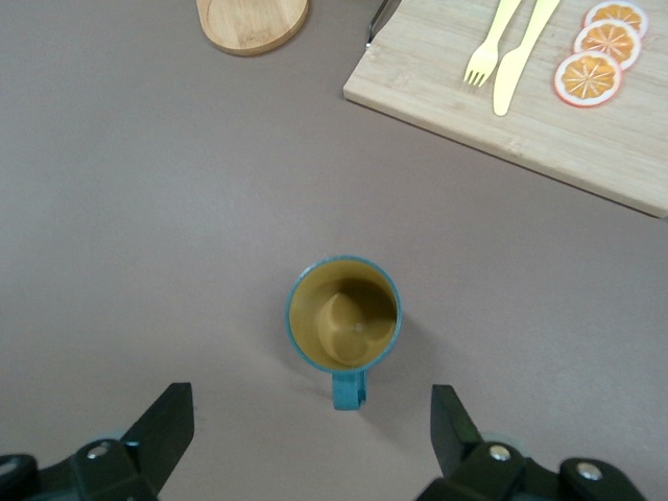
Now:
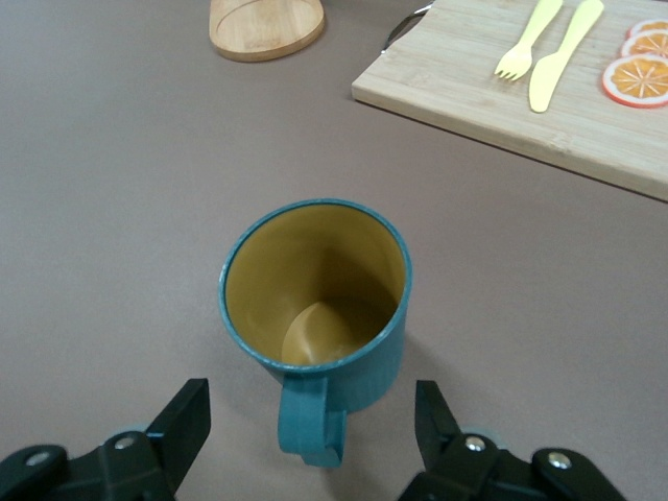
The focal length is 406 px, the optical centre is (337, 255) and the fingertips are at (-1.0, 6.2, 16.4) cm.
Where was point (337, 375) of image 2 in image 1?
[365, 370]
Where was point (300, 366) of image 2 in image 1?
[342, 372]
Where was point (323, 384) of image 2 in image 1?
[355, 376]
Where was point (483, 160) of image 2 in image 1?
[456, 159]
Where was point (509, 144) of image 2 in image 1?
[476, 145]
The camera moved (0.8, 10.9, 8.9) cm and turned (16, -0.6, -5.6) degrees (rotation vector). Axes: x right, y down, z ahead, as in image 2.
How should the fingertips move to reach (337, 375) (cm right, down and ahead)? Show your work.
Same point in image 1: (365, 370)
Lens distortion: small
With the camera's turn undone = (365, 370) rotated by (-16, 0.6, 5.6) degrees = (354, 510)
Shift in y = 510 − 375 = 135 px
Pixels from centre = 510 − 255 = 255 px
Depth = (focal length × move down − pixels from centre × move ahead) ÷ shift = (406 × 10.9 − 255 × 8.9) ÷ 135 = (4425.4 − 2269.5) ÷ 135 = 2155.9 ÷ 135 = 16.0 cm
Right of the camera = (x − centre x) × depth ÷ focal length = (337 − 337) × 16.0 ÷ 406 = 0.0 cm
Down from the camera = (y − centre y) × depth ÷ focal length = (375 − 255) × 16.0 ÷ 406 = 4.7 cm
From the fingertips = (right, down, depth) − fingertips = (0.0, 4.7, 16.0) − (-1.0, 6.2, 16.4) = (1.0, -1.5, -0.4) cm
If I closed now, would that point be between the fingertips? maybe
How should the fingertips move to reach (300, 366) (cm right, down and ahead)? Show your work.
Same point in image 1: (342, 372)
Lens distortion: small
With the camera's turn undone = (342, 372) rotated by (-16, 0.6, 5.6) degrees = (328, 509)
Shift in y = 509 − 366 = 143 px
Pixels from centre = 509 − 255 = 254 px
Depth = (focal length × move down − pixels from centre × move ahead) ÷ shift = (406 × 10.9 − 254 × 8.9) ÷ 143 = (4425.4 − 2260.6) ÷ 143 = 2164.8 ÷ 143 = 15.1 cm
Right of the camera = (x − centre x) × depth ÷ focal length = (300 − 337) × 15.1 ÷ 406 = -1.4 cm
Down from the camera = (y − centre y) × depth ÷ focal length = (366 − 255) × 15.1 ÷ 406 = 4.1 cm
From the fingertips = (right, down, depth) − fingertips = (-1.4, 4.1, 15.1) − (-1.0, 6.2, 16.4) = (-0.4, -2.1, -1.3) cm
If I closed now, would that point be between the fingertips? no
